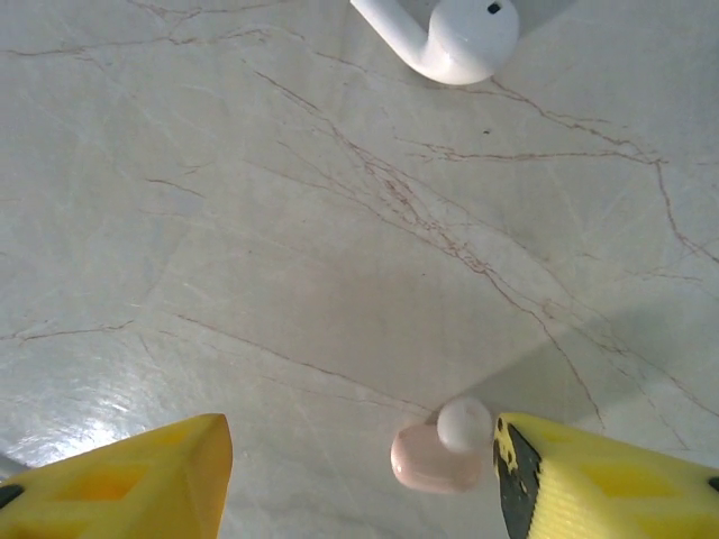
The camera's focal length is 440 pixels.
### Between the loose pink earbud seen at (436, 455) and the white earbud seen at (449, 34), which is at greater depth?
loose pink earbud

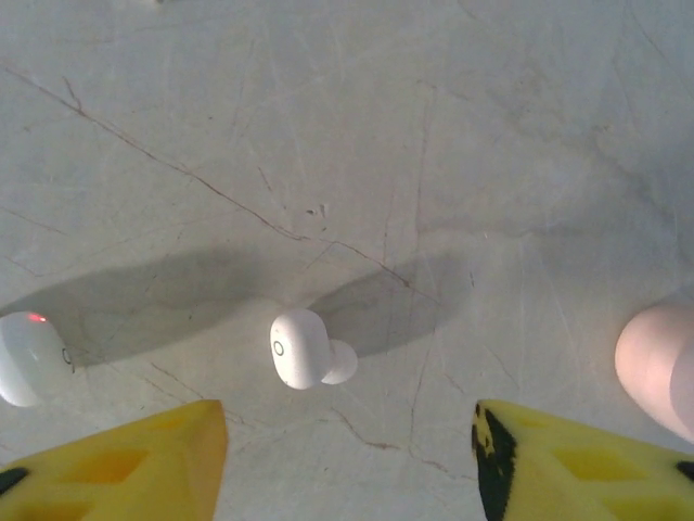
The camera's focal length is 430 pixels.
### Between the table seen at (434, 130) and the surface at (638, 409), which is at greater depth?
surface at (638, 409)

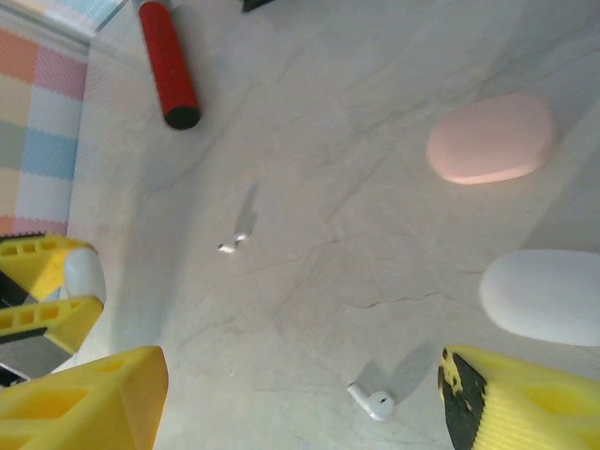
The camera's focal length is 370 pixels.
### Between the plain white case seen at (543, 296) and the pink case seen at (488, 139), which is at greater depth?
pink case

